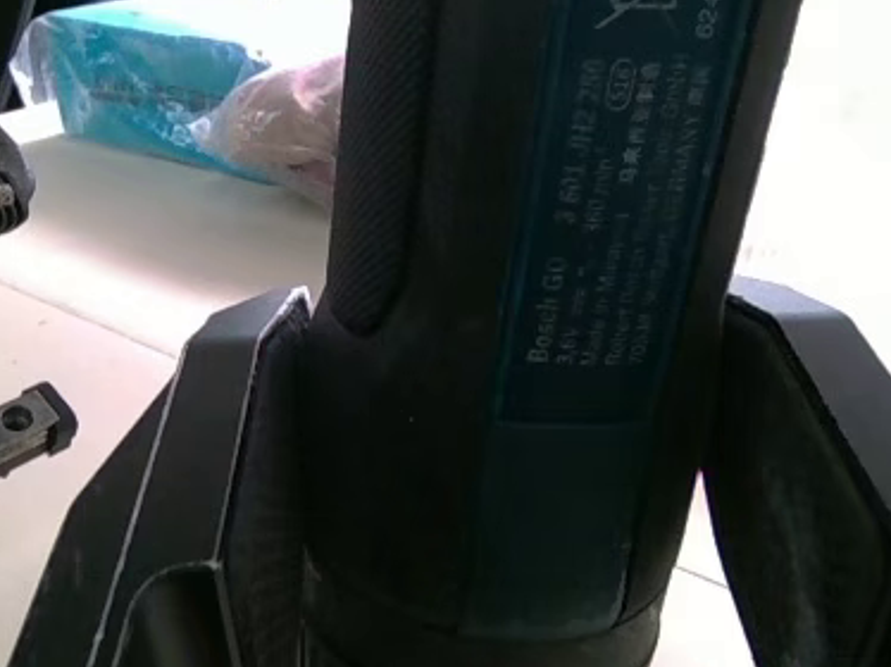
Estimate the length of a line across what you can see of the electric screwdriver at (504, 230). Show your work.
Physical size ≈ 3.0 cm
Edge pixels: (334, 210), (732, 257)
Size in the image = √((732 - 334)² + (257 - 210)²) = 401 px
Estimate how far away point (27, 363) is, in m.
0.399
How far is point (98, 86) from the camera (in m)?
0.634
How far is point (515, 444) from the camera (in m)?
0.072
